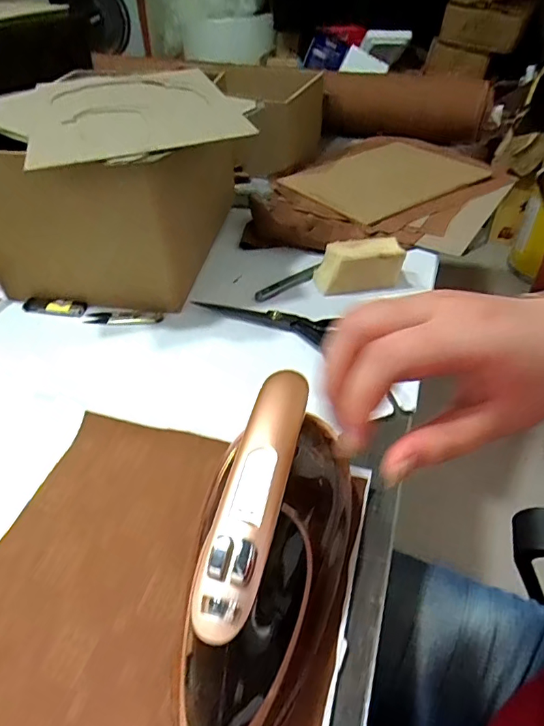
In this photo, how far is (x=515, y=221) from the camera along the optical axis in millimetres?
2477

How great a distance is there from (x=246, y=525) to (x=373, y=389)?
0.356 feet

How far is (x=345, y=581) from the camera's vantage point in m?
0.364

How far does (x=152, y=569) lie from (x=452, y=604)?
0.975ft

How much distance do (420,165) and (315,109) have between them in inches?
9.60

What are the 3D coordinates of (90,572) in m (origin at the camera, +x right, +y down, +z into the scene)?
(-0.144, 0.167, 0.379)

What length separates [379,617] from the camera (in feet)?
1.166

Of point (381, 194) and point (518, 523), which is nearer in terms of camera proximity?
point (518, 523)

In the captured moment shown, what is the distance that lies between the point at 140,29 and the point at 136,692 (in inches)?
87.00

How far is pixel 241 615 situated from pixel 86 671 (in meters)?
0.169

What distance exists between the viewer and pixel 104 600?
36.4 centimetres

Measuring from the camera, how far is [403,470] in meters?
0.216

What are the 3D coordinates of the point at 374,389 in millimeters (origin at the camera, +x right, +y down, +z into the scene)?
(46, 12, 213)

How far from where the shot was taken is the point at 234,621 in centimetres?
23.5

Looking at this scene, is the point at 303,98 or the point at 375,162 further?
the point at 375,162

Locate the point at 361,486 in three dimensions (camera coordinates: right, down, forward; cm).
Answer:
(7.9, 10.9, 41.9)

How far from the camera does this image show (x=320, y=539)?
374mm

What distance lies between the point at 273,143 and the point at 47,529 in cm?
68.4

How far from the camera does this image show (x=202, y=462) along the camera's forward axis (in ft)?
1.420

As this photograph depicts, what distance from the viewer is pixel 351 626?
1.138 ft

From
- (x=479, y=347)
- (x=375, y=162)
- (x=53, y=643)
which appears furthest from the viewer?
(x=375, y=162)

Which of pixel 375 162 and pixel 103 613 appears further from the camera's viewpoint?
pixel 375 162

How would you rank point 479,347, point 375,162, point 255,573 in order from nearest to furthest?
point 479,347 → point 255,573 → point 375,162
